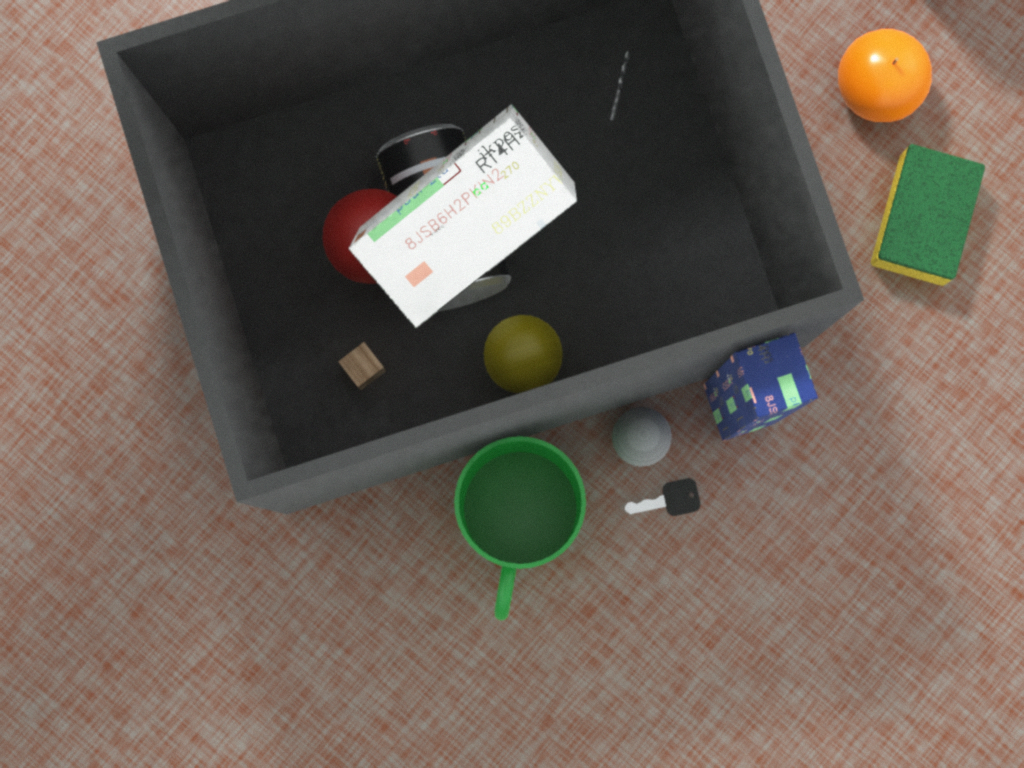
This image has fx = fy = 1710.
Q1. Need the sponge near <928, 215>'s length. Use cm.
A1. 9

Q2. Which of the sponge near <928, 215> and the box near <760, 386> is at the front, depth-wise?
A2. box

Q3. What's the minimum gripper opening that fits around the sponge near <928, 215>, in cm?
A3. 6

Q4. What's the z-distance of the block near <362, 366> from the camera, in cm?
A4. 123

